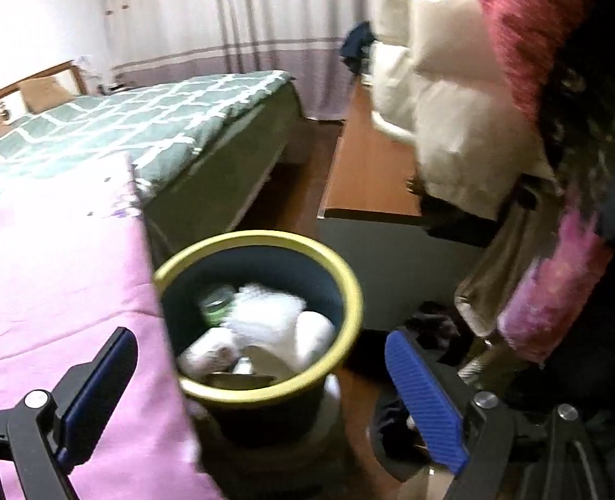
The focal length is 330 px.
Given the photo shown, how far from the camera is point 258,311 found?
1.151 ft

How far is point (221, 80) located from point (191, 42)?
122.3 centimetres

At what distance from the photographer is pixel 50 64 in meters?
2.005

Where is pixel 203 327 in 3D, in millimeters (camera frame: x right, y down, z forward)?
(-140, 107, 429)

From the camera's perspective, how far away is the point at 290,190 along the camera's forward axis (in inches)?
80.39

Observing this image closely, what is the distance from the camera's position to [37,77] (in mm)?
1897

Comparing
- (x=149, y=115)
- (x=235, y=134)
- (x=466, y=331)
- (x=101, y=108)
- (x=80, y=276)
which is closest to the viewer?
(x=80, y=276)

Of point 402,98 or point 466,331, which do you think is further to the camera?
point 466,331

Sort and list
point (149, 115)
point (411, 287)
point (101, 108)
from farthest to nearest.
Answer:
point (101, 108) > point (149, 115) > point (411, 287)

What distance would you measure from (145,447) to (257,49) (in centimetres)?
319.3

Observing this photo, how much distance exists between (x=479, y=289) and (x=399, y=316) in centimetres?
52.0

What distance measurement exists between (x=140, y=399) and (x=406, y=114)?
41.1cm

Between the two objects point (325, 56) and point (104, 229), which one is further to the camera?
point (325, 56)

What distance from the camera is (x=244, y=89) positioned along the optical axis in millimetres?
1663

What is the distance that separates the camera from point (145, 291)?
0.296 meters

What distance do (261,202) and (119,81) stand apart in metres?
2.638

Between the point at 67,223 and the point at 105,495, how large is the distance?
1.243ft

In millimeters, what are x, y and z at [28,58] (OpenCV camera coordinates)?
(-2397, -1726, 1748)

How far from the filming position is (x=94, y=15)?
2298 millimetres

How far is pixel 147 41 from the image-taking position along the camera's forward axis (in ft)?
8.694

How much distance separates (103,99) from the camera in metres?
2.244

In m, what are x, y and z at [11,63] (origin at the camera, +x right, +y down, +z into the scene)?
(-2.445, -1.618, 1.581)

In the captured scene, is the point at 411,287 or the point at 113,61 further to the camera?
the point at 113,61
